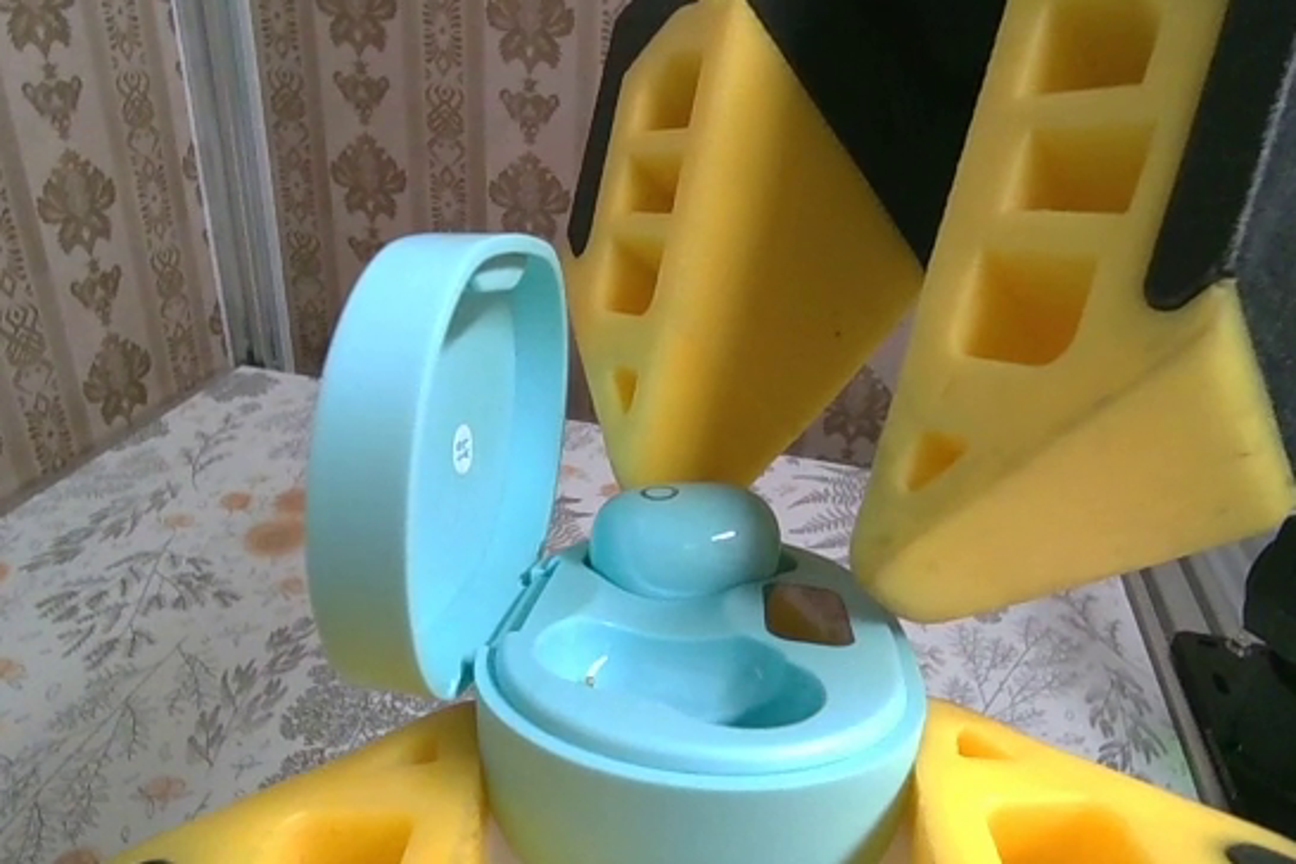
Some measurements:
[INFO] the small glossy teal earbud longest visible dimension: 2.1 cm
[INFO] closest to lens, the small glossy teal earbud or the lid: the lid
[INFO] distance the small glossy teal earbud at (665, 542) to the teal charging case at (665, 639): 1.3 cm
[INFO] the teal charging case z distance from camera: 8.6 cm
